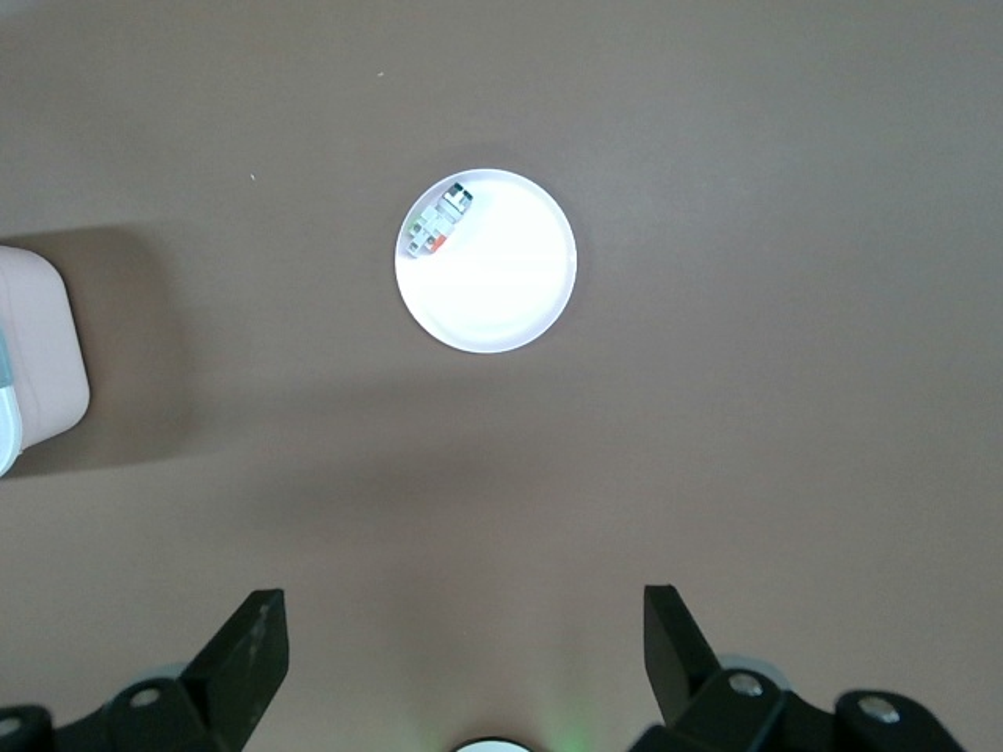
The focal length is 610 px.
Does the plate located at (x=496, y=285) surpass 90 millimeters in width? Yes.
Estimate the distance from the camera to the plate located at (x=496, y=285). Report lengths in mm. 635 millimeters.
